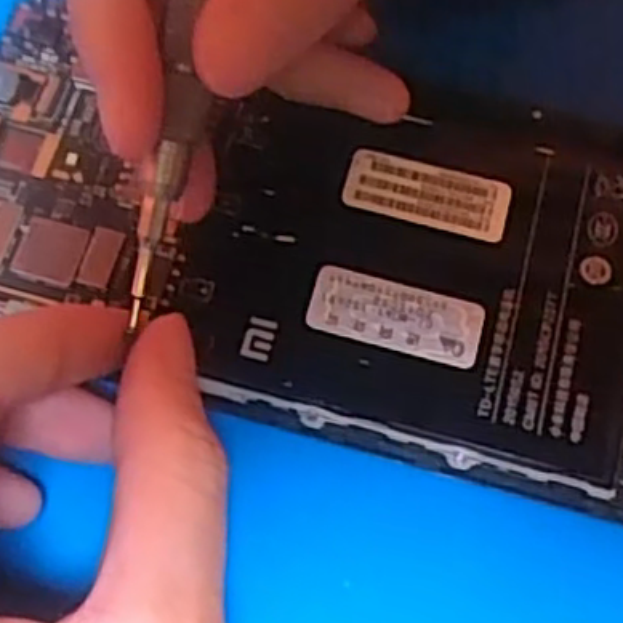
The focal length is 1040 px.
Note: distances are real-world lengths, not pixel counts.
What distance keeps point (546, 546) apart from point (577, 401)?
0.082ft

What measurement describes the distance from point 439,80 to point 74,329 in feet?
0.299

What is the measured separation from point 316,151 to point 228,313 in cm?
3.7

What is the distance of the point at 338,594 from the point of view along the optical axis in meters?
0.173

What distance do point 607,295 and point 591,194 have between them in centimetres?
2.0

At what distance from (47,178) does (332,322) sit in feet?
0.195

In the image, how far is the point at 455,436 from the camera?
17.9 cm

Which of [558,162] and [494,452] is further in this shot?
[558,162]

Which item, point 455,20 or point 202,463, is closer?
point 202,463

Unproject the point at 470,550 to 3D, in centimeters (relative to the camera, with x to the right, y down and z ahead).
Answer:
(2.6, 4.0, 17.6)

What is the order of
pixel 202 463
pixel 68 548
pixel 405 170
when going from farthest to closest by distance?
pixel 405 170
pixel 68 548
pixel 202 463

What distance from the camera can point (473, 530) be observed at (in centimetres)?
17.7

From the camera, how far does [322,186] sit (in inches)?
7.71

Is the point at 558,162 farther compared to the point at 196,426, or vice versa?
the point at 558,162

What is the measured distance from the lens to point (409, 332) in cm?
18.5

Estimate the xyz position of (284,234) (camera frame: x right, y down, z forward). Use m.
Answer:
(-0.005, -0.014, 0.192)

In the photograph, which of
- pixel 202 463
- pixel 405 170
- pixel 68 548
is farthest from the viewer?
pixel 405 170

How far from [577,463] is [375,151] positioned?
68 millimetres

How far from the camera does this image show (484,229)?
19.3 cm

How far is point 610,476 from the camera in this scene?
176 mm

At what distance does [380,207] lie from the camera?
19.5cm

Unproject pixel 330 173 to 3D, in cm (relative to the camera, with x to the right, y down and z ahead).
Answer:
(0.4, -2.6, 19.7)

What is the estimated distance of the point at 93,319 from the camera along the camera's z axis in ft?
0.540
